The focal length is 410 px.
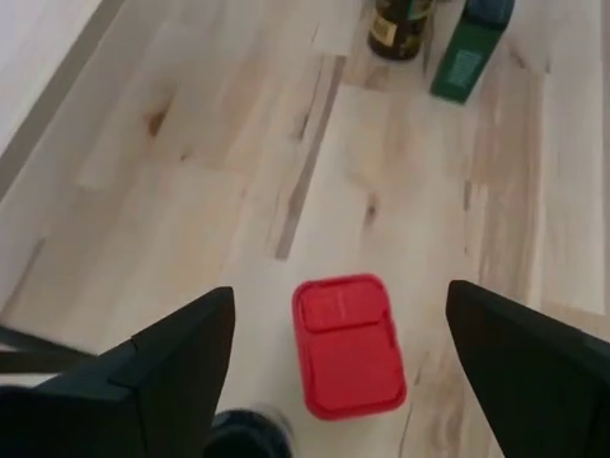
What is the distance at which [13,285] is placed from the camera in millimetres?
284

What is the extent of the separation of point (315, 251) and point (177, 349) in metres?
0.227

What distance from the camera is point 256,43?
1.218 feet

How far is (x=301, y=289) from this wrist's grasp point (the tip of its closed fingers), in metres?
0.096

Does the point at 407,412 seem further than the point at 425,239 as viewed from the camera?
No

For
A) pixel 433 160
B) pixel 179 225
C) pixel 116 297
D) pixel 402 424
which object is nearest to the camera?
pixel 402 424

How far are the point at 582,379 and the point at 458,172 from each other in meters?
0.281

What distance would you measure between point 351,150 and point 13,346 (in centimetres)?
27.5

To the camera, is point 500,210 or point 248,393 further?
point 500,210

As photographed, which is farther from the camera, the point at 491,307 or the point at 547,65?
the point at 547,65

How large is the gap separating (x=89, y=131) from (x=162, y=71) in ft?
0.264

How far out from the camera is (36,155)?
0.324 meters

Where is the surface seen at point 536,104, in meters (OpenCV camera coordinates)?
(0.197, -0.106, 0.349)

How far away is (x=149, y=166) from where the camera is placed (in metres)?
0.322

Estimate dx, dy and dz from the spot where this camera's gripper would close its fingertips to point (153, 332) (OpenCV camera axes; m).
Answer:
(-0.038, -0.001, -0.033)

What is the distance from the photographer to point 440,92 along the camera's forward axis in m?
0.345

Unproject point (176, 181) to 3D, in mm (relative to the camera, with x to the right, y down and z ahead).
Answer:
(-100, -37, 317)

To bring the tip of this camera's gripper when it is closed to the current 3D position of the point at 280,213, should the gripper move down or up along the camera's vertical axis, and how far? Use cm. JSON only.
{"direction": "up", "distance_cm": 3.2}

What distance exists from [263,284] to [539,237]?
0.206 metres

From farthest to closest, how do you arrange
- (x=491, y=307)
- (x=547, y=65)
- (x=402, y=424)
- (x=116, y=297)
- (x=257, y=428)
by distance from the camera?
(x=547, y=65)
(x=116, y=297)
(x=402, y=424)
(x=257, y=428)
(x=491, y=307)

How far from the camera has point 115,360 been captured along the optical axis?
6.5cm

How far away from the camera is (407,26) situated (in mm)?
330

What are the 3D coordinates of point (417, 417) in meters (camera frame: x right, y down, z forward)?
(0.070, 0.118, 0.256)

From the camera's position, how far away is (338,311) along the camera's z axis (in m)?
0.199

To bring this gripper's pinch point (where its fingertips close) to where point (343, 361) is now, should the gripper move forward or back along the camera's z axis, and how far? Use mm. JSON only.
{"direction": "forward", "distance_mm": 80}

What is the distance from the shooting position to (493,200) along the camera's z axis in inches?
12.38

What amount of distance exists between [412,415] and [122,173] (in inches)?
10.66
